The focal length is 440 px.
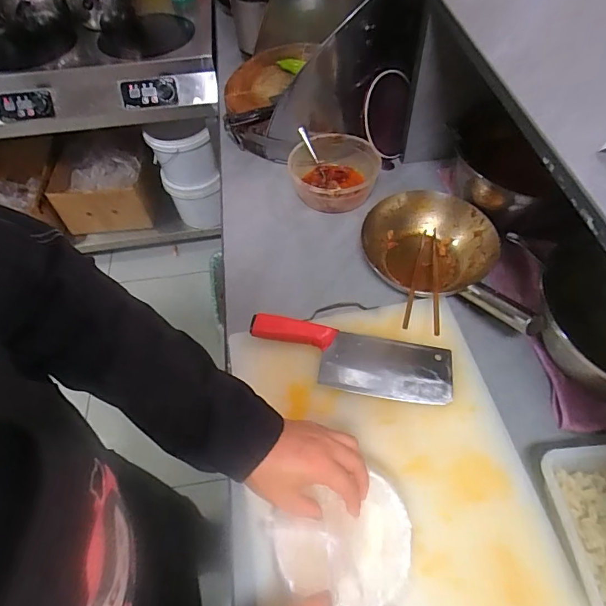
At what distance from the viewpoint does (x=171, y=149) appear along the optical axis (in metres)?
1.308

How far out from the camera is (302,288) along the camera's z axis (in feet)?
2.460

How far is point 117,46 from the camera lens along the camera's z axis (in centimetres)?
114.8

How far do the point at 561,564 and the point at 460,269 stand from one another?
42.4cm

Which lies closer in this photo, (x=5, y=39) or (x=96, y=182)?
(x=5, y=39)

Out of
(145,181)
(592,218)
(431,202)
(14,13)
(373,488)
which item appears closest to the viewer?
(592,218)

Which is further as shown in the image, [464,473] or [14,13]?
[14,13]

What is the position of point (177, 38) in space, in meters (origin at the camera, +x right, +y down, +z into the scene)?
(-0.362, -0.763, 1.232)

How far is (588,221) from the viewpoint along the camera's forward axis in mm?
389

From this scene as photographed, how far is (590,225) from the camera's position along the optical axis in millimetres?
388

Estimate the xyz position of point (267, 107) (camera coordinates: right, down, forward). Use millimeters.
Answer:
(-72, -395, 870)

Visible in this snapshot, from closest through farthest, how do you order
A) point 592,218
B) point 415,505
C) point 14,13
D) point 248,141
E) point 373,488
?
1. point 592,218
2. point 373,488
3. point 415,505
4. point 248,141
5. point 14,13

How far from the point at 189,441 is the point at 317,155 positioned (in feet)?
2.183

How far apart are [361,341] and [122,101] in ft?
3.162

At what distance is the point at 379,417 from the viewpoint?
0.617m

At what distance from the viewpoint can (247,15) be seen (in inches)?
38.33

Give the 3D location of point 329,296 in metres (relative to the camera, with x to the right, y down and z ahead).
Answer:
(0.044, -0.012, 0.732)

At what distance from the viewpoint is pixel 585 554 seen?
50.0 centimetres

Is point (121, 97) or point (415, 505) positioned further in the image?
point (121, 97)

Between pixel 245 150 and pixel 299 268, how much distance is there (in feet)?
1.151

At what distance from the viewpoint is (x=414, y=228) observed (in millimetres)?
792

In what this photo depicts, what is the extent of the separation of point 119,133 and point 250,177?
82.9 cm

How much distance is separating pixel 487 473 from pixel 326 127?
679mm
